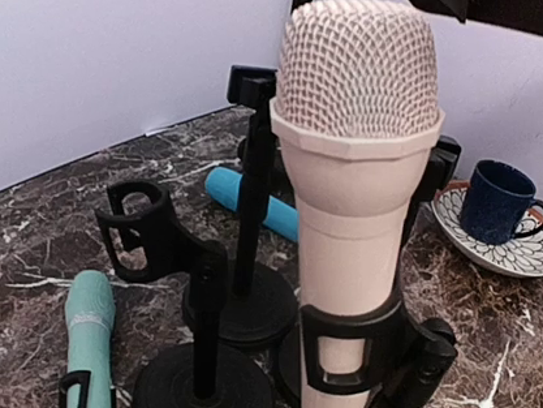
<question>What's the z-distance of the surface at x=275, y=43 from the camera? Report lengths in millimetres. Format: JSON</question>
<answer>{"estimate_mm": 886}</answer>
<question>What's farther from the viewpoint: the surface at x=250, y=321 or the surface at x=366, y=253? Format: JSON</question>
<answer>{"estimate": "surface at x=250, y=321"}</answer>
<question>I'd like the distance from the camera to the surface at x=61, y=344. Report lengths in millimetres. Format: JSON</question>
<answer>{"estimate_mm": 350}</answer>
